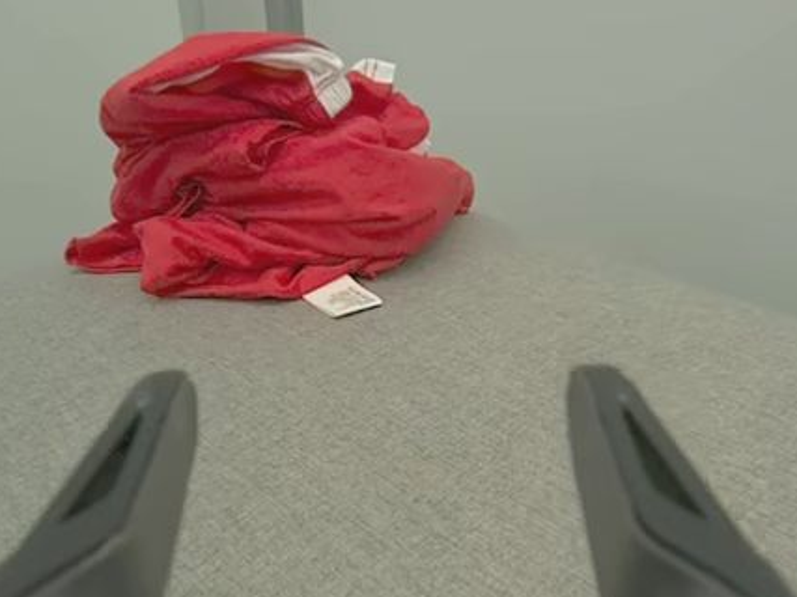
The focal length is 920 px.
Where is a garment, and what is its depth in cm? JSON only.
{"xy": [284, 183], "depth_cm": 43.7}
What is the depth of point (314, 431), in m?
0.342
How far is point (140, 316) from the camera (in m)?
0.440
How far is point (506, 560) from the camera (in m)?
0.275
